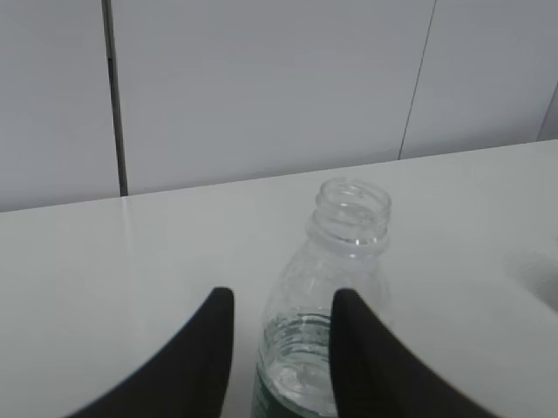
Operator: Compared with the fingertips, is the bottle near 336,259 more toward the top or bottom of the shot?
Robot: Top
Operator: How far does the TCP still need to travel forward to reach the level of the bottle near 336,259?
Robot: About 5.1cm
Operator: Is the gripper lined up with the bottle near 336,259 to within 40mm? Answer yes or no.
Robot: Yes
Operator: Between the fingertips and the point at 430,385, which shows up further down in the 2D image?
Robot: The point at 430,385
